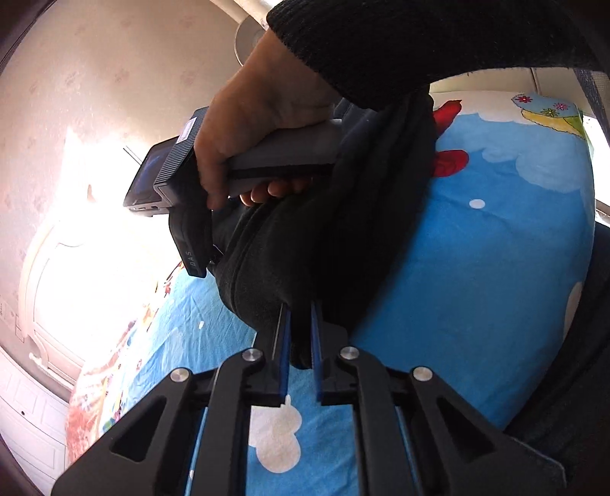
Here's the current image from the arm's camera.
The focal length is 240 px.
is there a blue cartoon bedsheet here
Yes.

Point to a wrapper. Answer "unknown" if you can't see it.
unknown

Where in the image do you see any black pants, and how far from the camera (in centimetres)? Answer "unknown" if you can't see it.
[343, 237], 13.4 cm

